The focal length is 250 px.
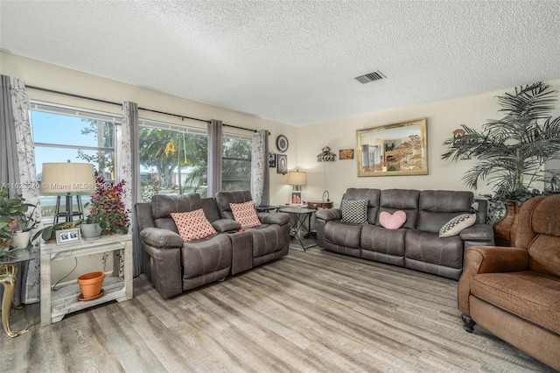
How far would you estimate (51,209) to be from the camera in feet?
9.00

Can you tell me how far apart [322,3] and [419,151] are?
122 inches

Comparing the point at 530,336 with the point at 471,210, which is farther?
the point at 471,210

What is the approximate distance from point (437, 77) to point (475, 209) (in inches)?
70.8

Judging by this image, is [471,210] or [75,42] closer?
[75,42]

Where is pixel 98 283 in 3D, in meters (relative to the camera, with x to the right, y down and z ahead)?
(-1.69, 0.90, 2.29)

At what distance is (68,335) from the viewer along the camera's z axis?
1859 millimetres

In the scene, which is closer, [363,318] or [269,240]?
[363,318]

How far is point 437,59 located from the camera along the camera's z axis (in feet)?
8.27

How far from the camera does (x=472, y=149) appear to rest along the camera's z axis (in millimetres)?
3445

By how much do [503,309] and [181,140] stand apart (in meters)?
4.01

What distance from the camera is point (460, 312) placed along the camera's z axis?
2094 millimetres

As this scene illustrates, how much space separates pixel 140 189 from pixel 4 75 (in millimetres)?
1579

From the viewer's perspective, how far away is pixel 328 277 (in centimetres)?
294

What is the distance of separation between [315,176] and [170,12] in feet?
13.4

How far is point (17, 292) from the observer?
2305mm

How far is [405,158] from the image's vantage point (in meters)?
4.17

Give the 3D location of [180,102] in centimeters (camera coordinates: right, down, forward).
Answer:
(-149, -126, 371)

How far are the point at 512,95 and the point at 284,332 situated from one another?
4.10 m

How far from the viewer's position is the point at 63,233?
217cm

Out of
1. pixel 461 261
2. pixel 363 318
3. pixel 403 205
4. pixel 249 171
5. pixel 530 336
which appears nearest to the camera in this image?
pixel 530 336

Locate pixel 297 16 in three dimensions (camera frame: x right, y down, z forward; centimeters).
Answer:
(13, -128, 186)

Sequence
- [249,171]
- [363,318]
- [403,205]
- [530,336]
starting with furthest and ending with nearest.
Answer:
[249,171] > [403,205] > [363,318] > [530,336]
